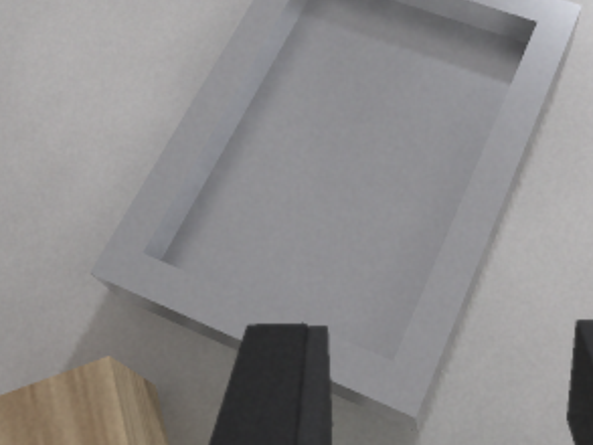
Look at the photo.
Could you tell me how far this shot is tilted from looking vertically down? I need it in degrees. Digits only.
23
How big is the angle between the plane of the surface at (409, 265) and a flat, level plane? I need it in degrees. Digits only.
0
